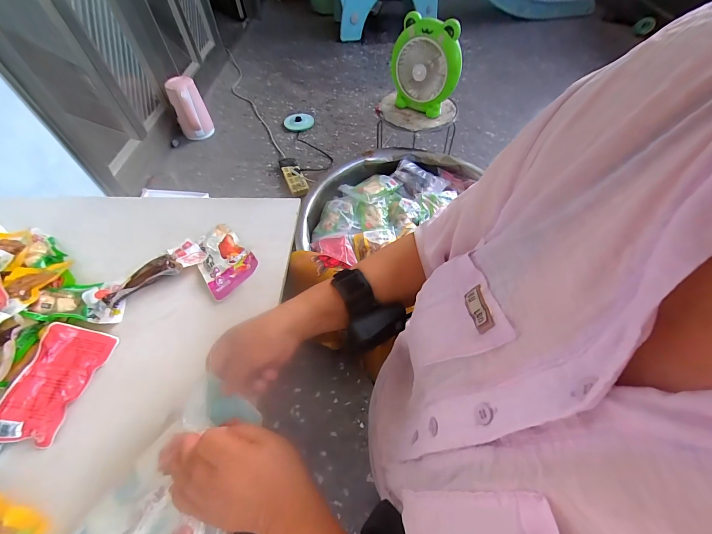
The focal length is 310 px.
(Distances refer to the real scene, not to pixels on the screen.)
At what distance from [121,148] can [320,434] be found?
1.325m

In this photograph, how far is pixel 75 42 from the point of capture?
103.1 centimetres

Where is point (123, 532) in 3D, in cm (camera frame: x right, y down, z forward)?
(-20.8, 23.8, 27.7)

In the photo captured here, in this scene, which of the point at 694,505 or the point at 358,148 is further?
the point at 358,148

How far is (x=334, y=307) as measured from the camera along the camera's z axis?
345mm

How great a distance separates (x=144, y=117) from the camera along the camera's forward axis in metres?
1.357

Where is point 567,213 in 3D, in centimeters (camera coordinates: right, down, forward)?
(12.3, -3.1, 17.9)

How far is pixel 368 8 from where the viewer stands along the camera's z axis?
7.088ft

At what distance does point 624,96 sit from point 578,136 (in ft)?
0.083

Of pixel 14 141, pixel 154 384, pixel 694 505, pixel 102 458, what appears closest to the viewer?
pixel 694 505

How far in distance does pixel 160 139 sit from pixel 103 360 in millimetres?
1371

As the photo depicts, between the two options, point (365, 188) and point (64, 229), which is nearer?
point (64, 229)

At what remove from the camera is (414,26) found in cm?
92.1

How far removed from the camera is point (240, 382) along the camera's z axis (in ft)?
1.048

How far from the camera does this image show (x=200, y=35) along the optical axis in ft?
5.844

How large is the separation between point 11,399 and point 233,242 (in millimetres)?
314

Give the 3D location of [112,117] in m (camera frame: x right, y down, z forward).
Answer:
(-0.939, -0.576, 1.189)

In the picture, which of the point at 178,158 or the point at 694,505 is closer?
the point at 694,505

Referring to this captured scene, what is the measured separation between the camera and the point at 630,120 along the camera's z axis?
0.159 meters

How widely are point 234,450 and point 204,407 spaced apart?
0.075m

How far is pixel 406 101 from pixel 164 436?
1.178 metres

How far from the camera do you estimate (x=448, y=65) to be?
92.6 centimetres

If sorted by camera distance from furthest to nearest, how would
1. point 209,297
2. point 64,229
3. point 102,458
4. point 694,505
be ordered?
point 64,229 → point 209,297 → point 102,458 → point 694,505
